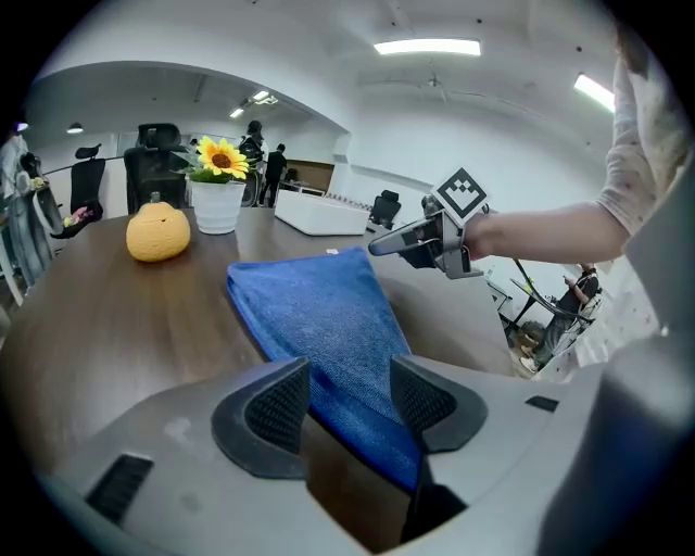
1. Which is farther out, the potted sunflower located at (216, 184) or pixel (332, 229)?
Pixel (332, 229)
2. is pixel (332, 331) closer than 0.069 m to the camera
Nope
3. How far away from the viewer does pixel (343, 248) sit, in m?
Roughly 0.40 m
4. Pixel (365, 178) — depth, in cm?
Roughly 306 cm
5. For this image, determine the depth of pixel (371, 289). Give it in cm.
Roughly 24 cm
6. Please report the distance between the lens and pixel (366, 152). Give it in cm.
Roughly 278 cm
